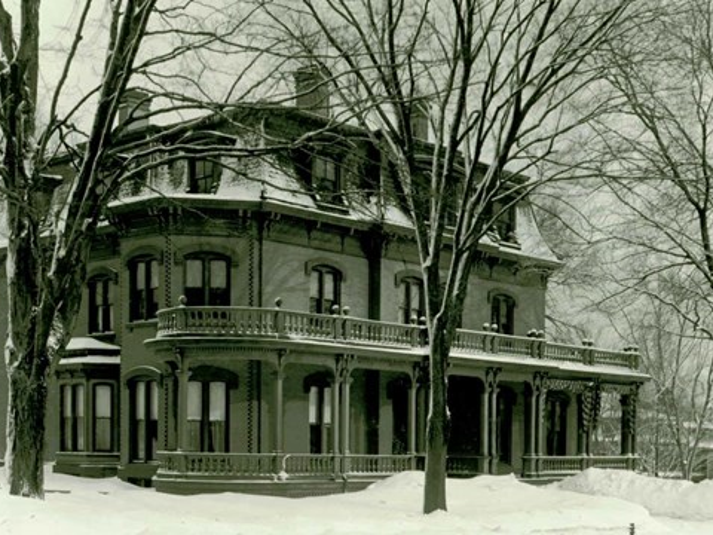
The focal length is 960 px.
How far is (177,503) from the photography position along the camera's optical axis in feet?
62.2

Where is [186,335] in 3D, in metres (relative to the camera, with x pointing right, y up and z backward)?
(-4.11, -1.63, -23.11)

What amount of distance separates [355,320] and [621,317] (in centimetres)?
2984

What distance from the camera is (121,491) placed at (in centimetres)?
2258

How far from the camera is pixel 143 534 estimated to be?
10.4 metres

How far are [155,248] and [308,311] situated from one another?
4.55 m

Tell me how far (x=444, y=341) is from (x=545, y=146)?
8.99 meters

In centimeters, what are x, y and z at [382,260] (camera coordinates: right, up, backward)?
(77, 20, -2856)

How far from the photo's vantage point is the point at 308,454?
79.9 ft

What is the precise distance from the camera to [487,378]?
2937 cm

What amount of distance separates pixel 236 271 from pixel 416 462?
752cm

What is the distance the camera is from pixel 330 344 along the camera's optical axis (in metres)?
24.4

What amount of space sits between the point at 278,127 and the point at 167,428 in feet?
27.5

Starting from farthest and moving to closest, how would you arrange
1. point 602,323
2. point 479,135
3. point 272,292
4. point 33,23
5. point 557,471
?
point 602,323, point 557,471, point 272,292, point 479,135, point 33,23

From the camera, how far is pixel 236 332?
23.2m

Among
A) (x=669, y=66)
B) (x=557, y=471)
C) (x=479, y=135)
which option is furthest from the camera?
(x=557, y=471)

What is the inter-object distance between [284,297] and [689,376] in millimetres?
36201

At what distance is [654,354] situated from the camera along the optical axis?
54751mm

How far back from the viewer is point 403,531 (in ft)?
47.4

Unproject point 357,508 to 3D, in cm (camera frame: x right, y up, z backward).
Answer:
(1, -486, -1930)

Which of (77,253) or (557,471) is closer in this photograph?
(77,253)

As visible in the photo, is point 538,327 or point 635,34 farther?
point 538,327

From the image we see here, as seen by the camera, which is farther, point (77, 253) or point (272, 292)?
point (272, 292)
